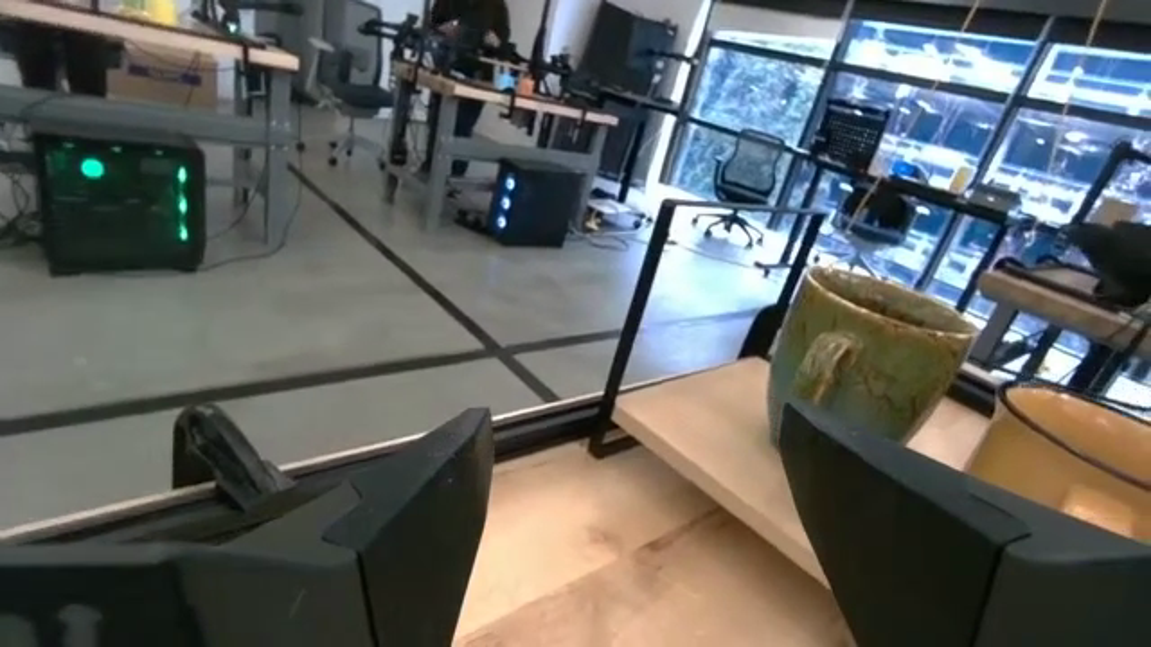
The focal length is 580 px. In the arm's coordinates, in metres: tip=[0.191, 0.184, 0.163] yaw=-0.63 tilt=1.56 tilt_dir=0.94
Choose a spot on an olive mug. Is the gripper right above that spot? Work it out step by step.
Olive mug: pixel (869, 351)
Spot straight below the gripper: below the image
Error right in the image: about 0.154 m
Error up in the image: about 0.189 m
Image right, in the arm's axes = (cos(yaw), sin(yaw)) = (cos(-0.63), sin(-0.63)) = (0.808, -0.589)
Image up, in the arm's axes = (-sin(yaw), cos(yaw)) = (0.589, 0.808)
Move = error right * image right + error up * image up = 0.154 * (0.808, -0.589) + 0.189 * (0.589, 0.808) = (0.236, 0.062) m
New position = tip + move = (0.191, 0.184) + (0.236, 0.062) = (0.427, 0.246) m
Distance to move = sqrt(0.236^2 + 0.062^2) = 0.244 m
Lined up (within 0.02 m)? 0.244 >= 0.02, so no
